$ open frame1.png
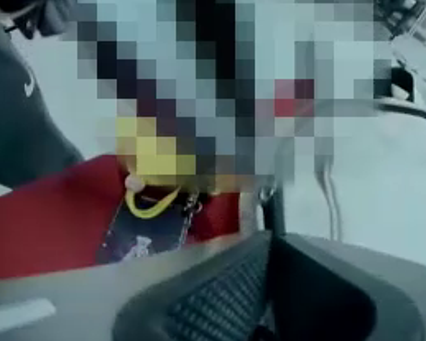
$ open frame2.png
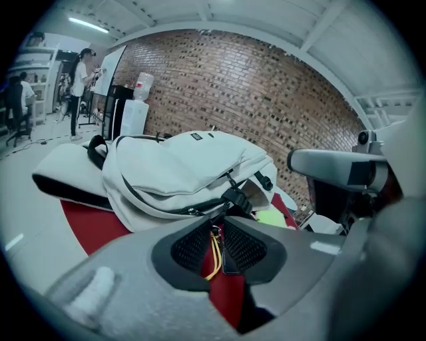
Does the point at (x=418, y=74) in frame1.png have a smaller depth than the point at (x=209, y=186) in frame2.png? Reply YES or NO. NO
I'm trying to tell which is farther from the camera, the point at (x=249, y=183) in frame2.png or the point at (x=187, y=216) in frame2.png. point at (x=249, y=183) in frame2.png
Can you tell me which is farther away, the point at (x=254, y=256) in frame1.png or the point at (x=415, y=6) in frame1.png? point at (x=415, y=6) in frame1.png
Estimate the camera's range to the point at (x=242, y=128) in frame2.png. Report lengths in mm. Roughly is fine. 1260
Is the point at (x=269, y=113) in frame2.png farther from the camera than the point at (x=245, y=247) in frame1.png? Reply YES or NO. YES
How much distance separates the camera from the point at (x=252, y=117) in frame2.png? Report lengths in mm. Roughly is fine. 1188
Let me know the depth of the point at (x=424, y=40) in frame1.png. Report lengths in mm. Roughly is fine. 2485
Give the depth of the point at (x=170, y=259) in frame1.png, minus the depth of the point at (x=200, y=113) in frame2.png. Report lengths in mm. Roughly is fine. -1241
